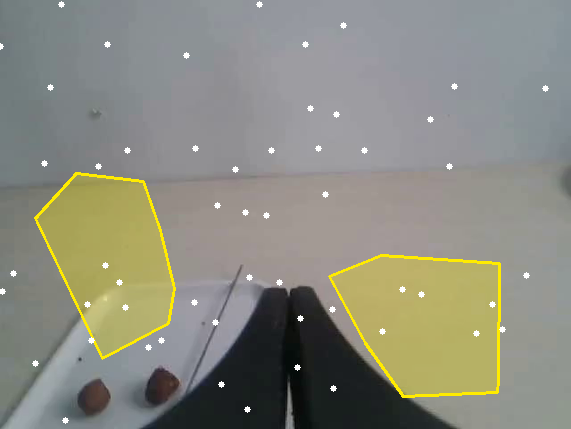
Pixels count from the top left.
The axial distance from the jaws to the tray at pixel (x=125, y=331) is 9.8 inches.
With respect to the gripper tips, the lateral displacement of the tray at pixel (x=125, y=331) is 5.9 inches to the left.
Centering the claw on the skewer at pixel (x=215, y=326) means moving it 2.5 inches to the left and 7.2 inches down.
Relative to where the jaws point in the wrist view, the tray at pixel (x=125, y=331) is 7.5 inches down.
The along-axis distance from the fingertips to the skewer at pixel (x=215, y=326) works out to 9.5 inches.
